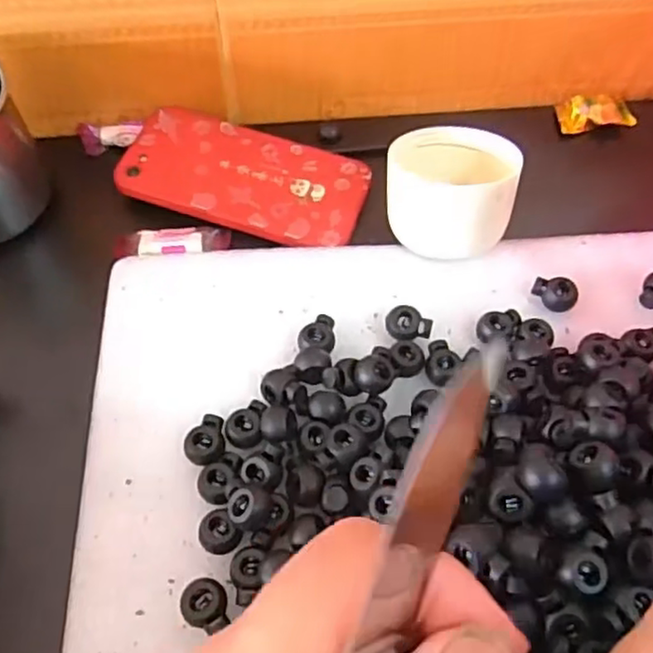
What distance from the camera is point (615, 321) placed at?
337mm

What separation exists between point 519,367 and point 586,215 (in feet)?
0.446

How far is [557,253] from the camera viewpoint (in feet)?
1.172

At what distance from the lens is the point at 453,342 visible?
0.331 m

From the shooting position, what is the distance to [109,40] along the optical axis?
0.371 meters

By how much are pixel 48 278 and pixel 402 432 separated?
242 millimetres

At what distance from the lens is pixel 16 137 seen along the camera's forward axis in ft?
1.155

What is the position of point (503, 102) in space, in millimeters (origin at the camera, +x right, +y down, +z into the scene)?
(117, -149, 437)

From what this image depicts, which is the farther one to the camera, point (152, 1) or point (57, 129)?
point (57, 129)

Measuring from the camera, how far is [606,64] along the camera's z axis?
1.375 feet

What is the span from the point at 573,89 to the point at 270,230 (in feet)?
0.747

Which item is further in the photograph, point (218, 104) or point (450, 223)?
point (218, 104)

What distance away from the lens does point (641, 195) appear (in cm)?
38.2

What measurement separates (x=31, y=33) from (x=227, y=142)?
12.0 centimetres

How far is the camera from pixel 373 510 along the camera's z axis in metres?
0.255

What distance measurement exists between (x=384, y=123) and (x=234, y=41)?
0.365 ft

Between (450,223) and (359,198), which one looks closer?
(450,223)

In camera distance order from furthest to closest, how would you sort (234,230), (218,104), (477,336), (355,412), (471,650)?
(218,104), (234,230), (477,336), (355,412), (471,650)

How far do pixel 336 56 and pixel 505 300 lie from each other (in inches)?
6.98

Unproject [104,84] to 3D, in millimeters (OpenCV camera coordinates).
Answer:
(-133, -145, 396)

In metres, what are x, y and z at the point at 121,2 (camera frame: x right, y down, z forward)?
(-0.109, -0.173, 0.352)

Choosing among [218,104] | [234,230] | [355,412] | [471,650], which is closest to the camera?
[471,650]

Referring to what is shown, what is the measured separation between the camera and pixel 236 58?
38.6 cm
